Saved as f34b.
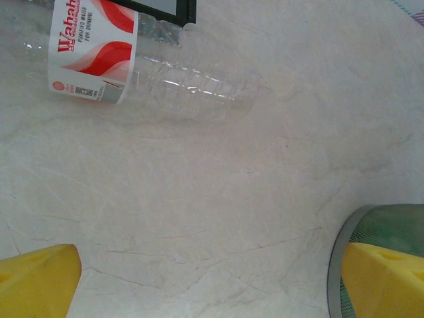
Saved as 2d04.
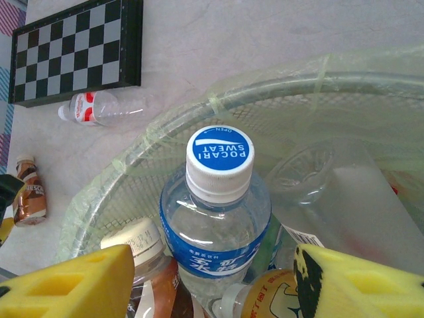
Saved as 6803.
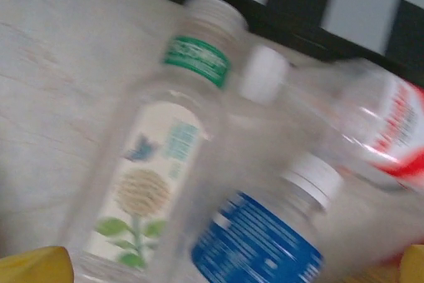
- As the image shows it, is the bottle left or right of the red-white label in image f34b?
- Right.
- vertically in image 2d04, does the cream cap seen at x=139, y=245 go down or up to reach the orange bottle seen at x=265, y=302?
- Down.
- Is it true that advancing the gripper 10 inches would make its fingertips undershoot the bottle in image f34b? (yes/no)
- No.
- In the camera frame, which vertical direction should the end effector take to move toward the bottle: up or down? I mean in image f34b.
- Up.
